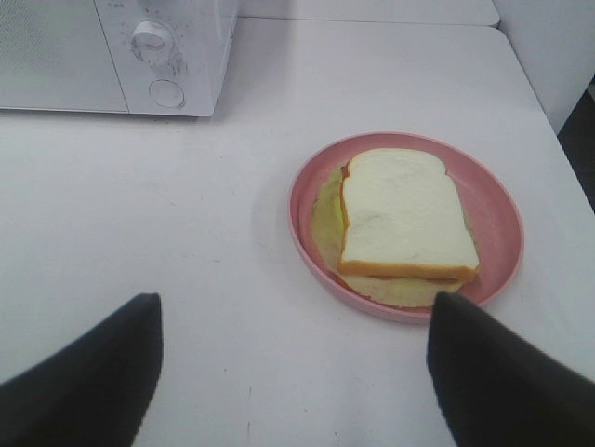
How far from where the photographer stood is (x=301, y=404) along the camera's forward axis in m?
0.345

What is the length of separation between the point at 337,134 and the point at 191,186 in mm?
178

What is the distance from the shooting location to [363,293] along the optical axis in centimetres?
38.1

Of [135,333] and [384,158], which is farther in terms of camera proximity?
[384,158]

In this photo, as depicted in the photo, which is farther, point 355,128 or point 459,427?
point 355,128

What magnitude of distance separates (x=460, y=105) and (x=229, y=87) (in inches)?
11.33

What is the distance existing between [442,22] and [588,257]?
0.417 m

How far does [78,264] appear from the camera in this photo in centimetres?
41.4

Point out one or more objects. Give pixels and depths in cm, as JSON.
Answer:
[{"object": "round pink plate", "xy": [498, 209], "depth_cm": 44.5}, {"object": "sandwich", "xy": [403, 219], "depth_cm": 39.2}]

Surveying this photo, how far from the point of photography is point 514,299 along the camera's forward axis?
406mm

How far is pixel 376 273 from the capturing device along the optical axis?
1.237 feet

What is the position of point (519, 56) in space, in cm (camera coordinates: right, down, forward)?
(30.7, -20.7, 65.0)

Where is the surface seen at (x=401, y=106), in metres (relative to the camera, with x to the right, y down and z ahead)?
(0.127, -0.122, 0.571)

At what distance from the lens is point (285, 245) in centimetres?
43.4

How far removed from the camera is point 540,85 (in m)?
0.595

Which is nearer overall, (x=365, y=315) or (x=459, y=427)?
(x=459, y=427)

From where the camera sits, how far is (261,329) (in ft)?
1.248

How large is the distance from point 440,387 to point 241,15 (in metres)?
0.680
